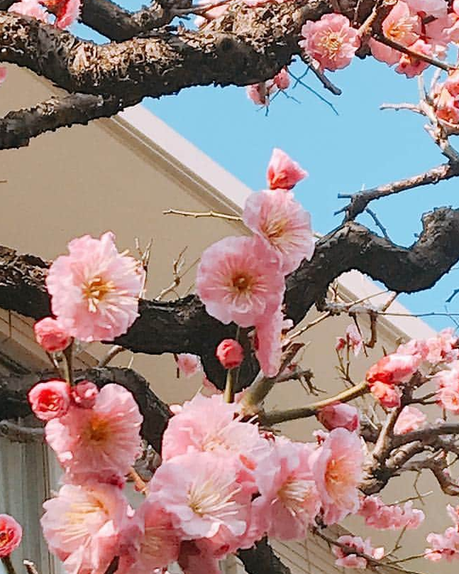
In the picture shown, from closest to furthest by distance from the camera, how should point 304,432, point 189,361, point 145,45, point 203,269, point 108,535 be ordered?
point 108,535, point 203,269, point 145,45, point 189,361, point 304,432

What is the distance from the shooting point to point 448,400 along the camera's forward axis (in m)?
3.94

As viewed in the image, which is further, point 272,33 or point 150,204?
point 150,204

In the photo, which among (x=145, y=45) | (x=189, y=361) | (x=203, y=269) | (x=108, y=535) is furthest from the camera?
(x=189, y=361)

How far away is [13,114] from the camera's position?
222 centimetres

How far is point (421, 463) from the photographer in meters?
3.25

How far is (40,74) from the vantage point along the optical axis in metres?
2.19

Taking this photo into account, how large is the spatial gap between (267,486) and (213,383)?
2.40ft

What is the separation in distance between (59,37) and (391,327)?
3.00 meters

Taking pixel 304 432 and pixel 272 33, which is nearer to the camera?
pixel 272 33

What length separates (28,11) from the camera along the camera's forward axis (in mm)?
2604

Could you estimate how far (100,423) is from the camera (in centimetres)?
126

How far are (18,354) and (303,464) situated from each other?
301 cm

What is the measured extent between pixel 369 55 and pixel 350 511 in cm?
118

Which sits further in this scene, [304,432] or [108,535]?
[304,432]

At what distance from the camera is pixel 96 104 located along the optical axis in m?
2.21

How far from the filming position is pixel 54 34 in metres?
2.16

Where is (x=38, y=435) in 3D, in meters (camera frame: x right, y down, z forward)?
(-0.40, 0.31, 2.62)

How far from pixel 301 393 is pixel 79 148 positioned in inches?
53.6

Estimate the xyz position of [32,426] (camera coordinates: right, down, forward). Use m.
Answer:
(-0.50, 0.36, 3.20)

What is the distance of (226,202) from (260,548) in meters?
2.37

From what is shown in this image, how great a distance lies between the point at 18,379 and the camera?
6.66ft

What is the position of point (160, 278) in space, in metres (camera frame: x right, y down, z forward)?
(-0.26, -0.03, 4.63)
